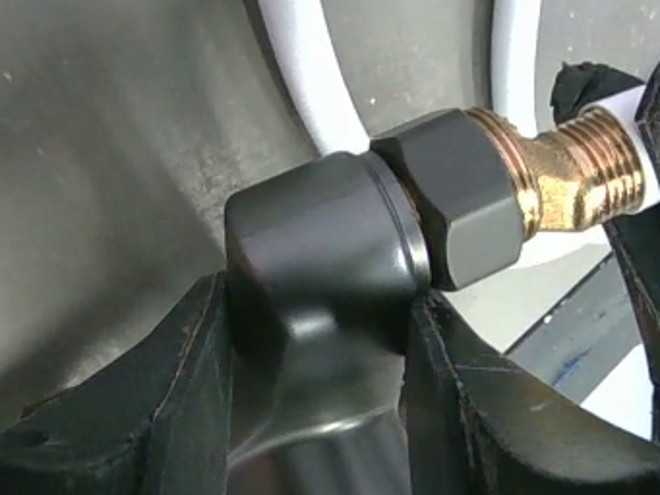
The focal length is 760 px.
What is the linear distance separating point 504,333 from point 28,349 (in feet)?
0.80

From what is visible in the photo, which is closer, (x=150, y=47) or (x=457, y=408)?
(x=457, y=408)

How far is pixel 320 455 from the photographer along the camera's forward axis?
0.502 ft

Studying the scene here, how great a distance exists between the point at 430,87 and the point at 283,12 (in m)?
0.08

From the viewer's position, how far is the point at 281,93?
0.655 feet

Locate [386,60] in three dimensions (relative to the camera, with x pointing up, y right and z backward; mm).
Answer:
(55, 16, -220)

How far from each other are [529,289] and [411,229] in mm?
256

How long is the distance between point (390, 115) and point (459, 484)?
0.530ft

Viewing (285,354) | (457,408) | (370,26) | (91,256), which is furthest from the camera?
(370,26)

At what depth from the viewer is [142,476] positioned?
7.2 centimetres

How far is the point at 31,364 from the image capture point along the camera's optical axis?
18.9 centimetres

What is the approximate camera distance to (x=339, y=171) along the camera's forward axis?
126 mm

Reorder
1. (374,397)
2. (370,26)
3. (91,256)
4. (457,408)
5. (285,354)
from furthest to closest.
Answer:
1. (370,26)
2. (91,256)
3. (374,397)
4. (285,354)
5. (457,408)

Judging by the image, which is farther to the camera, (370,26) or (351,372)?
(370,26)

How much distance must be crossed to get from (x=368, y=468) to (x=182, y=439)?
7.5cm

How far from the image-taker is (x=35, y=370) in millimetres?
191

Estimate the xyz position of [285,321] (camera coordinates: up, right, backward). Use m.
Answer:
(-0.012, -0.007, -0.125)

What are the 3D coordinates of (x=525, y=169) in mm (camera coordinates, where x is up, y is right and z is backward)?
(13, 33, -128)

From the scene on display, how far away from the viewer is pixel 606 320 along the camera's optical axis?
44.7cm

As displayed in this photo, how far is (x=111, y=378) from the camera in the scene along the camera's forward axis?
9.6 centimetres

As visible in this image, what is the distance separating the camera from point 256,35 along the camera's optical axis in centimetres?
18.4

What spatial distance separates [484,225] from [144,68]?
0.09m

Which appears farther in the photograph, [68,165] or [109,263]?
[109,263]
